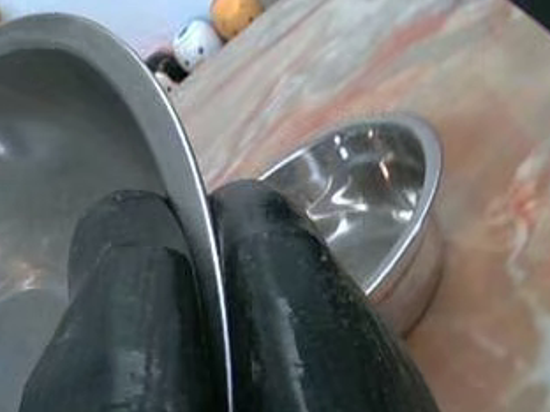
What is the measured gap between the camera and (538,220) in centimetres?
28.8

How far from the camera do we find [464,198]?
326mm

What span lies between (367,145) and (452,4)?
21.2 centimetres

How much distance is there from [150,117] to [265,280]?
0.034 m

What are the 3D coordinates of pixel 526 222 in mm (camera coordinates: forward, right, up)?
(291, 95, -7)

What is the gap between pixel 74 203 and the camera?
0.159 meters

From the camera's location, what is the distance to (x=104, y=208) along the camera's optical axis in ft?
0.286

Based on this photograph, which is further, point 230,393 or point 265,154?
point 265,154

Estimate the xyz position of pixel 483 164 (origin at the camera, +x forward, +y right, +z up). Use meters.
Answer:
(0.336, 0.091, 0.018)

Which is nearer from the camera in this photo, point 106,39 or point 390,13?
point 106,39

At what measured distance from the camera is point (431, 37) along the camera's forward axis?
1.566 feet

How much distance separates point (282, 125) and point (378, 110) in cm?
10.7

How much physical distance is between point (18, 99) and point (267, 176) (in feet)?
0.627

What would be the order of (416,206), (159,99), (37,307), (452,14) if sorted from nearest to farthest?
(159,99) → (37,307) → (416,206) → (452,14)

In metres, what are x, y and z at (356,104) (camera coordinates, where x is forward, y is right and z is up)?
(0.483, 0.052, 0.065)

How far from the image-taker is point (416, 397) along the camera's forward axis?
66 millimetres

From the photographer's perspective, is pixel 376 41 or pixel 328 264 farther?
pixel 376 41

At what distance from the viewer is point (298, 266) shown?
71mm

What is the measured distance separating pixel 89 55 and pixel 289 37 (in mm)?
587

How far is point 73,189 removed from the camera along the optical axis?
0.519 feet

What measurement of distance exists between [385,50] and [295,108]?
0.079m

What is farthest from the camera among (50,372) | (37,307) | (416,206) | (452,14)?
(452,14)

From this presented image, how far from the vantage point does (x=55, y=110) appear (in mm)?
149
